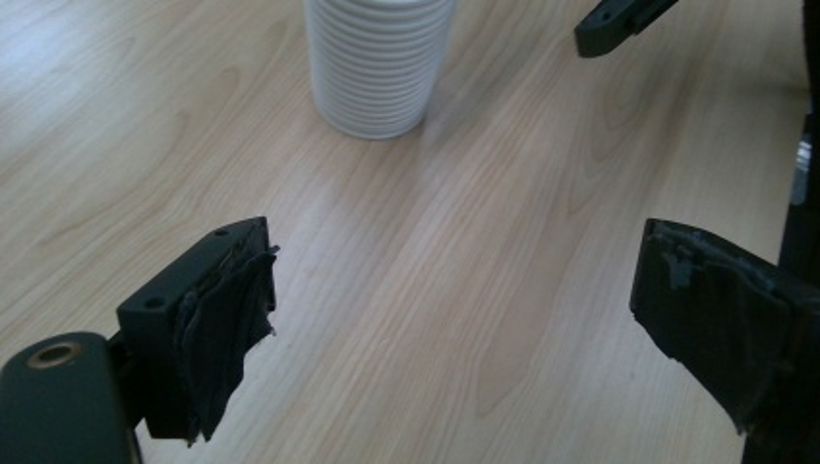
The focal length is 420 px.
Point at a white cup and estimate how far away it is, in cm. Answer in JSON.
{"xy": [378, 39], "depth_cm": 18.5}
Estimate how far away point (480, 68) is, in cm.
28.6
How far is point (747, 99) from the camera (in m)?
0.310
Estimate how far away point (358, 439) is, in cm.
19.0
